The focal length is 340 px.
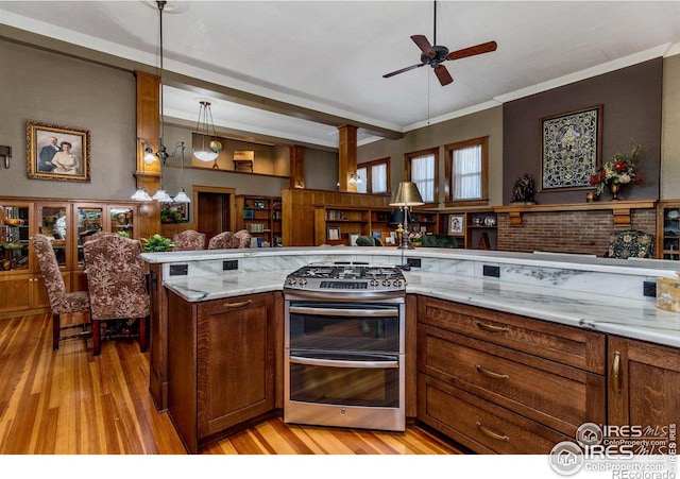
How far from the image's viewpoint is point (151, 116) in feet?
17.0

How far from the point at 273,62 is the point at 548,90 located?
15.8 ft

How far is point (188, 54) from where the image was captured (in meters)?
5.01

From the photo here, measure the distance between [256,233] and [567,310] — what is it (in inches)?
334

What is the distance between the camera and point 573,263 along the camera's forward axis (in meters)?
1.81

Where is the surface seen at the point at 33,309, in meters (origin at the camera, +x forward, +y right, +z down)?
(4.43, -3.98, 0.91)

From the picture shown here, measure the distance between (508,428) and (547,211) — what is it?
5.47 meters

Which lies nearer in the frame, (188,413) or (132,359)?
(188,413)

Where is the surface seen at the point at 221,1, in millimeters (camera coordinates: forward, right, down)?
(3797, -1317, -2646)

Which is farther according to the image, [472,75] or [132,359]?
[472,75]

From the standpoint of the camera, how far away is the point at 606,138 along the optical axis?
5453mm

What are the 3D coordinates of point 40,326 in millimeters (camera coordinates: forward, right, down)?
(3955, -3463, 1009)

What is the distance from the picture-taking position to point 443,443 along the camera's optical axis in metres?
1.87

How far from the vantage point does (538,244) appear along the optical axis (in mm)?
6148

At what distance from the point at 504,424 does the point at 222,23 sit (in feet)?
16.2

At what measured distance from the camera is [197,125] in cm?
795

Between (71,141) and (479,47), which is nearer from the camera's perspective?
(479,47)

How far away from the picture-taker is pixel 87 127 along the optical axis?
4777 mm

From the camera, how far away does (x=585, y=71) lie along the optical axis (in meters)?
5.60

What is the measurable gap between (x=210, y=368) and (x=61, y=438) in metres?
0.98

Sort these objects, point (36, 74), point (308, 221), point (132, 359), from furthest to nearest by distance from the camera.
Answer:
point (308, 221)
point (36, 74)
point (132, 359)

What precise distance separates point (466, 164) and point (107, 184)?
6765 mm

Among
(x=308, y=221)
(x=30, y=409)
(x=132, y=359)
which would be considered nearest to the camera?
(x=30, y=409)
